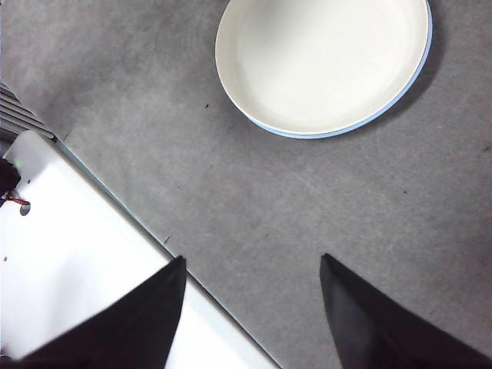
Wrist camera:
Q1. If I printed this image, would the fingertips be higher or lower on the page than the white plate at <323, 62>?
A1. lower

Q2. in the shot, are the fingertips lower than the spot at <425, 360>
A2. no

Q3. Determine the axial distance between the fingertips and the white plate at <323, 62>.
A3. roughly 27.1 centimeters

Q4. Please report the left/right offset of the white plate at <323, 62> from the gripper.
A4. right: 7.2 centimeters

